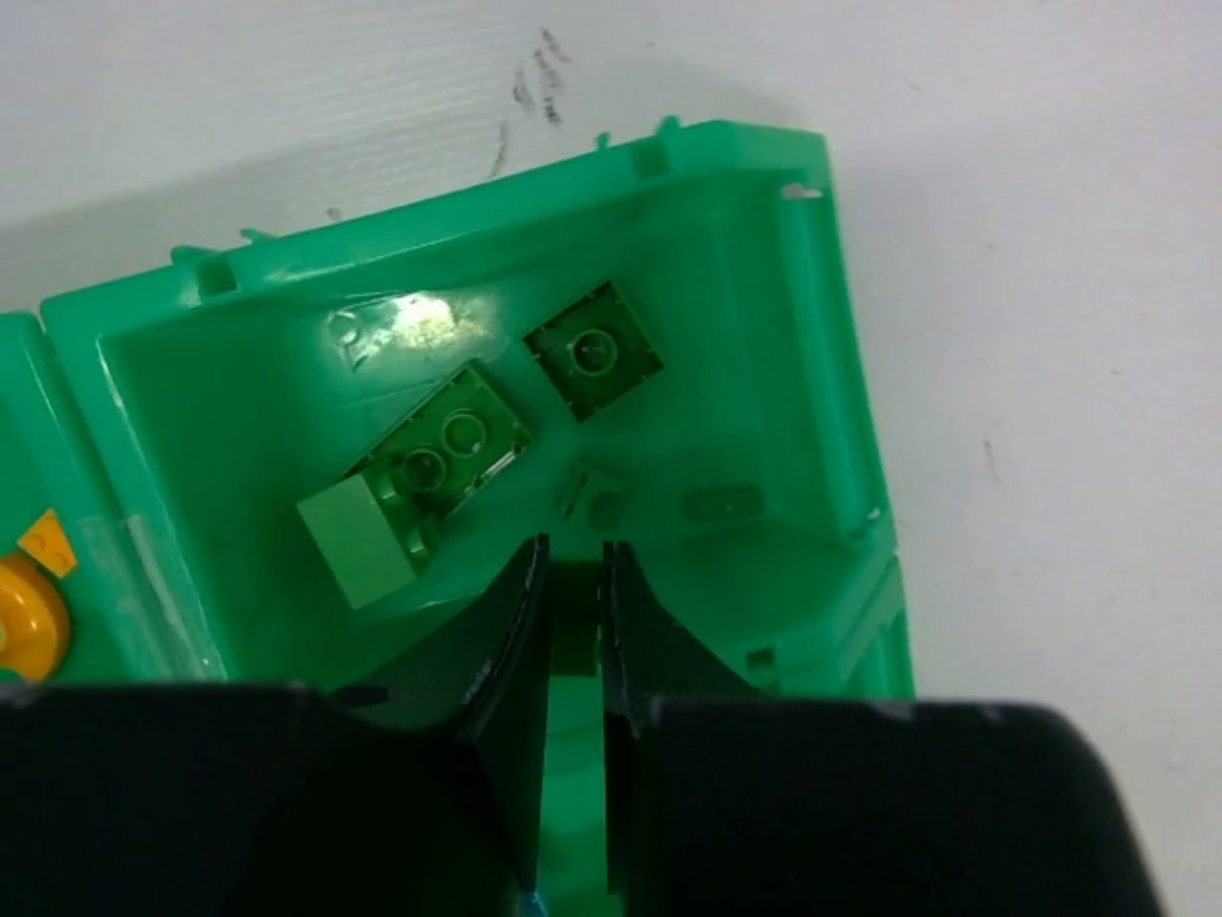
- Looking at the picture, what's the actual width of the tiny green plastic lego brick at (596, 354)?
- 2.9 centimetres
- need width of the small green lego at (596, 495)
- 2.0 centimetres
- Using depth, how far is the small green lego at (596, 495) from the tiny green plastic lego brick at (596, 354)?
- 4.9 centimetres
